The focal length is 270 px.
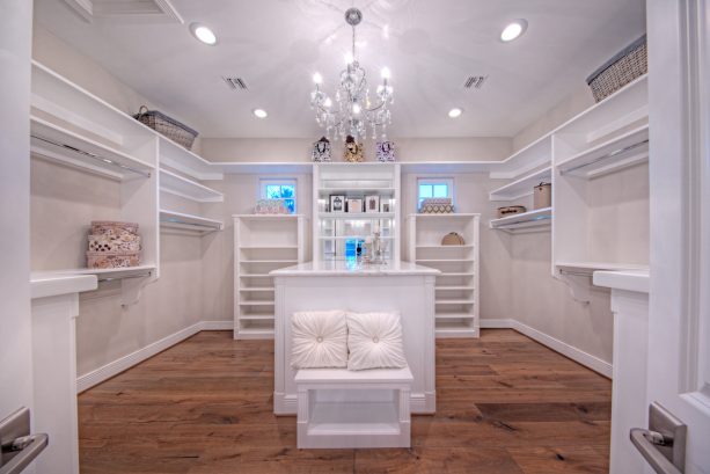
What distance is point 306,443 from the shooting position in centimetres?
157

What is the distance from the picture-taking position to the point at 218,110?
3.19 meters

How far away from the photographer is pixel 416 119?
3.46 metres

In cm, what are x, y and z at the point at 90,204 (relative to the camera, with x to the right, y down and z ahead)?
(-223, -27, 226)

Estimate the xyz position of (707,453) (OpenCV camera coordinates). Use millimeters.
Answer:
(531, 327, 403)

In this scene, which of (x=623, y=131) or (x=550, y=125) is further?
(x=550, y=125)

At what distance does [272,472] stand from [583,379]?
8.72ft

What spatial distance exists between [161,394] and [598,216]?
162 inches

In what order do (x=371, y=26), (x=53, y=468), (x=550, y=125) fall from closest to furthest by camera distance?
(x=53, y=468)
(x=371, y=26)
(x=550, y=125)

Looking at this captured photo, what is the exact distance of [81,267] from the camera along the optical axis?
7.07ft

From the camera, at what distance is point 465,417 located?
184 centimetres

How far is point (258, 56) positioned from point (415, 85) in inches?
58.5

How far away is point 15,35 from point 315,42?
2043 millimetres

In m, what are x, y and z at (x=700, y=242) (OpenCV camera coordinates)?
(0.55, 0.01, 0.43)

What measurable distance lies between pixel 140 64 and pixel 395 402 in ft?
11.4

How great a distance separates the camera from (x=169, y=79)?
2.59 m

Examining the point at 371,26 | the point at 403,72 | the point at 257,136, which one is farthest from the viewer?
the point at 257,136

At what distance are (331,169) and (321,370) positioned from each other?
276 cm

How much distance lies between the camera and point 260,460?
4.94 ft

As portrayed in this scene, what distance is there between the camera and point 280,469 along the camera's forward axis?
1442 mm

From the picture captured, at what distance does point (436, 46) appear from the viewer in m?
2.16

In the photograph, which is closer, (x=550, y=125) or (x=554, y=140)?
(x=554, y=140)

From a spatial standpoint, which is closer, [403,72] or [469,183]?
[403,72]
